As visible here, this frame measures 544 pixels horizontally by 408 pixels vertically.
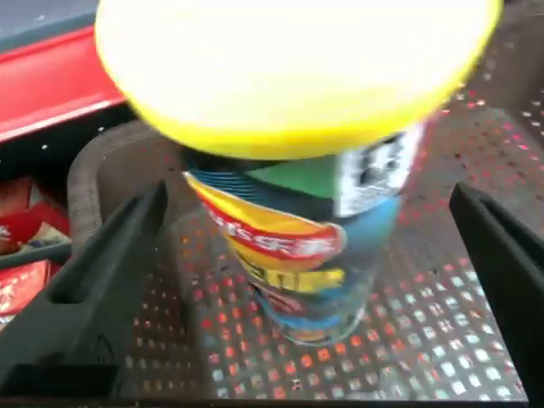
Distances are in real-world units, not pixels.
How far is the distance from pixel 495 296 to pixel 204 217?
22.9 cm

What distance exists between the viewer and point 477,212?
0.337 feet

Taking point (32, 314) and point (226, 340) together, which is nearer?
point (32, 314)

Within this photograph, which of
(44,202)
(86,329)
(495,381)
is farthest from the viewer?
(44,202)

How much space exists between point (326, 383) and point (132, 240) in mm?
186

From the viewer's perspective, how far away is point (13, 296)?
0.44 m

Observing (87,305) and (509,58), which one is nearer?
(87,305)

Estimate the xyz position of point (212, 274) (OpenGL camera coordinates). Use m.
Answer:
(-0.043, -0.052, -0.275)

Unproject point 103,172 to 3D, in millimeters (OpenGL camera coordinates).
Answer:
(-102, 19, -231)

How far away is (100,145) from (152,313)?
0.353 feet

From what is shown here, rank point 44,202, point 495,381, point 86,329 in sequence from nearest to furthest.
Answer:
point 86,329
point 495,381
point 44,202

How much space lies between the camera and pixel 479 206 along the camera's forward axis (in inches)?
4.06

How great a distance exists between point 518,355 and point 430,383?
0.544ft

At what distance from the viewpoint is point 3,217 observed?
1.645 ft

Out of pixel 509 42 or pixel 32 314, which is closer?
pixel 32 314

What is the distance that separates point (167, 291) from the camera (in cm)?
25.0

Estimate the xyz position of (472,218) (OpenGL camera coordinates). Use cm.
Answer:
(5.8, -0.4, -10.6)

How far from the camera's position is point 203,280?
0.895 feet

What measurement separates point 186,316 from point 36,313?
194 millimetres

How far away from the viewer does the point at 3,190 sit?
0.52 metres

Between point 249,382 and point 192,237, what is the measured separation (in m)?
0.11

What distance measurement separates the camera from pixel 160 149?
0.25 meters

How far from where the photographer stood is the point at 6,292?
445 mm
